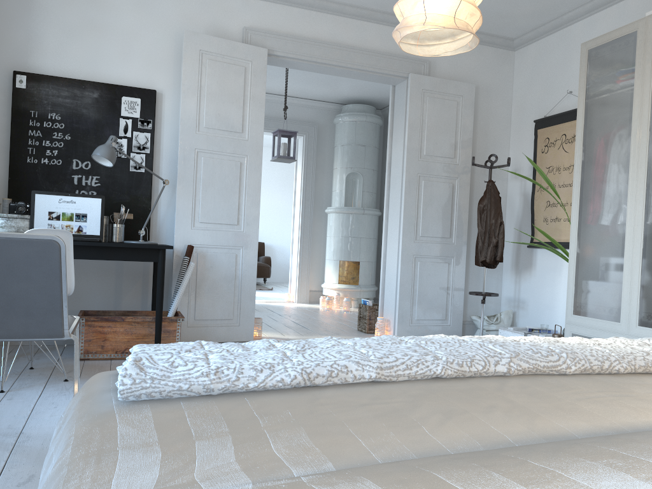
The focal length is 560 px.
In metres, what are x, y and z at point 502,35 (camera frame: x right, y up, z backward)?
(1.62, 2.01, -5.18)

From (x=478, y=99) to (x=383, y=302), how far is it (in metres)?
2.09

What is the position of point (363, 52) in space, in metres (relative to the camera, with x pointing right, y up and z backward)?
(0.32, 1.72, -4.80)

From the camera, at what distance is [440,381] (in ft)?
3.47

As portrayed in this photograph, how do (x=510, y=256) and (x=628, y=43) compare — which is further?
(x=628, y=43)

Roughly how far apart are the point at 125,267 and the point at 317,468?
153 inches

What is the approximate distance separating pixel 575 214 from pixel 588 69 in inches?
151

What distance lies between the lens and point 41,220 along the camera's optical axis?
12.1ft

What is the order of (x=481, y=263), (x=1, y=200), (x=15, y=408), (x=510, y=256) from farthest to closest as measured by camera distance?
(x=510, y=256) > (x=481, y=263) > (x=1, y=200) > (x=15, y=408)

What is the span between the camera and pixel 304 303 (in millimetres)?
7860

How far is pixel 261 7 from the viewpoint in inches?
178

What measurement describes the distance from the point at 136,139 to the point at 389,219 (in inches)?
90.2

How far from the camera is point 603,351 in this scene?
1.25 m

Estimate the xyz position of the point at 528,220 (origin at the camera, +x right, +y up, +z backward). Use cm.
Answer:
(183, 31, -508)

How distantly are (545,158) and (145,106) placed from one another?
331cm

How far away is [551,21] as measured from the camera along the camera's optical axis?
478cm

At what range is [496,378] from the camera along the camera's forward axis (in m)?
1.10

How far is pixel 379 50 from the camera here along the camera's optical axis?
4889 mm

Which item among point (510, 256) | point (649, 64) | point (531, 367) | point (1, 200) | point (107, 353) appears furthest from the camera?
point (510, 256)

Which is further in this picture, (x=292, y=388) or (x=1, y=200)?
(x=1, y=200)

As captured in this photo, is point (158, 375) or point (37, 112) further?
point (37, 112)

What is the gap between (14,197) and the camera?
392 cm

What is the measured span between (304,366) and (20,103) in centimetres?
381
